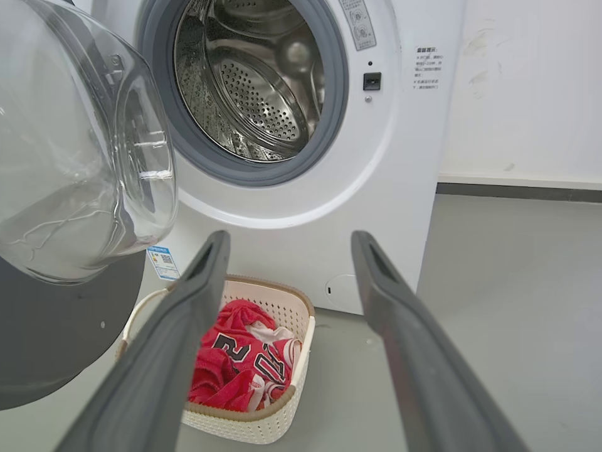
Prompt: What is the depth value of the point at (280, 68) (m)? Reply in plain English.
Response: From the lens, the point at (280, 68) is about 0.781 metres away.

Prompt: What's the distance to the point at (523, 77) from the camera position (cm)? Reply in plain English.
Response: Along the camera's viewing axis, the point at (523, 77) is 83.1 centimetres out.

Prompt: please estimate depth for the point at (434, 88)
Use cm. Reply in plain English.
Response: The z-distance from the camera to the point at (434, 88) is 37.8 centimetres.

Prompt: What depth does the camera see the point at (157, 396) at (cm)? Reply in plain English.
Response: The point at (157, 396) is at a depth of 6.0 centimetres.

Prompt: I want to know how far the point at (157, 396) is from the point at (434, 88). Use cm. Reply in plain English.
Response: As the crow flies, the point at (157, 396) to the point at (434, 88) is 42.1 centimetres.

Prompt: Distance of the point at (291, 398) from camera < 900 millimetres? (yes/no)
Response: Yes.

